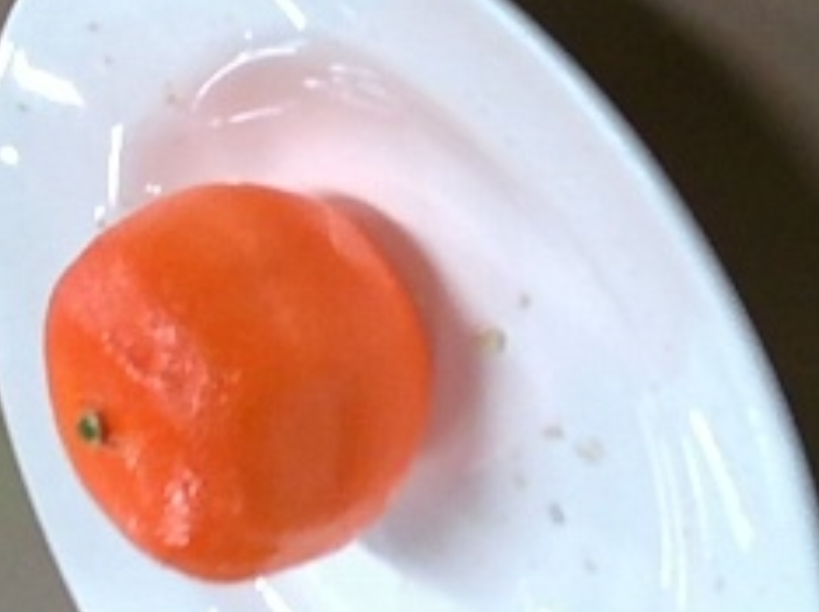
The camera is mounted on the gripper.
the orange near x=239, y=340 depth (from camera) (cm) ... 22
width (the orange near x=239, y=340) (cm) ... 7
